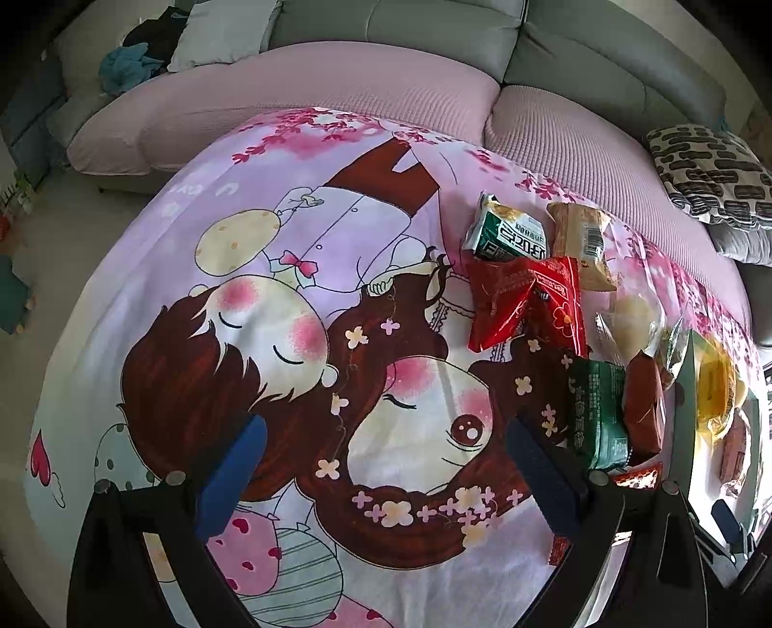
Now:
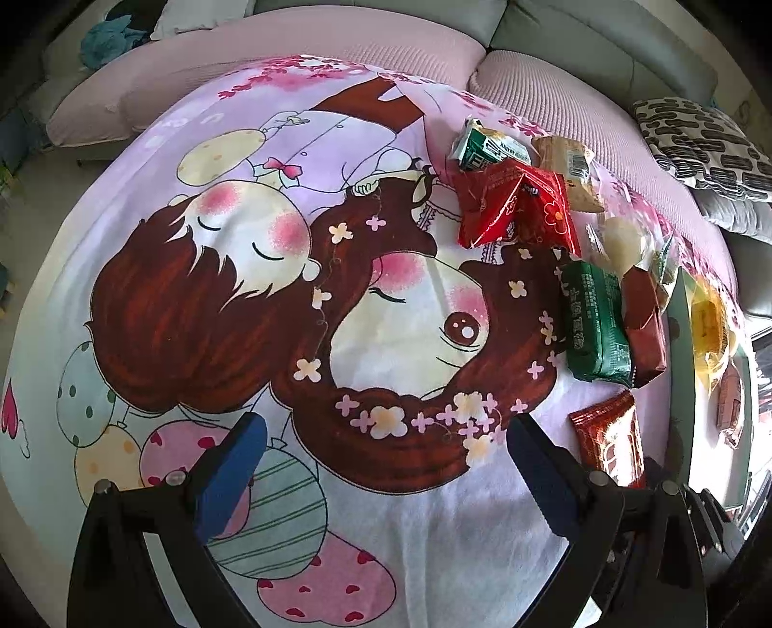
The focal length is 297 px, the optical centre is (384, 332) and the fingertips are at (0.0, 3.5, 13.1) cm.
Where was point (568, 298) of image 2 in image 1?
[573, 395]
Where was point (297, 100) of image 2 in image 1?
[311, 171]
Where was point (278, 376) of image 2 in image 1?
[302, 474]
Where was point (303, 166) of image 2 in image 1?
[319, 262]
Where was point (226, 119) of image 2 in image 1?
[241, 192]
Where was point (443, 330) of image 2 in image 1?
[450, 433]
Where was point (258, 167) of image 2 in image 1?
[275, 262]
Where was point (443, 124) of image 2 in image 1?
[458, 200]
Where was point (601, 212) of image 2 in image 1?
[613, 291]
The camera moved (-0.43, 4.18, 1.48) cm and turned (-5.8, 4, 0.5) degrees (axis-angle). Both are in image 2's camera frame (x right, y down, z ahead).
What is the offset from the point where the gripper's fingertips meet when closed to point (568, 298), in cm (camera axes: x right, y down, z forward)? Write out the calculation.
Match in image 1: (573, 395)
Lens distortion: too large to triangulate
Depth ≈ 16.5 cm
Right of the camera ≈ 11.9 cm
Down from the camera ≈ -2.2 cm
Offset = (right, down, depth) - fingertips = (11.9, -2.2, 16.5) - (0.0, 3.5, 13.1) = (11.9, -5.7, 3.4) cm
Would the fingertips close on that exact spot? no
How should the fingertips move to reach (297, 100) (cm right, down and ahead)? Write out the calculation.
Match in image 1: (311, 171)
Lens distortion: too large to triangulate
Depth ≈ 19.4 cm
Right of the camera ≈ -7.7 cm
Down from the camera ≈ -20.4 cm
Offset = (right, down, depth) - fingertips = (-7.7, -20.4, 19.4) - (0.0, 3.5, 13.1) = (-7.7, -23.9, 6.3) cm
Would the fingertips close on that exact spot? no
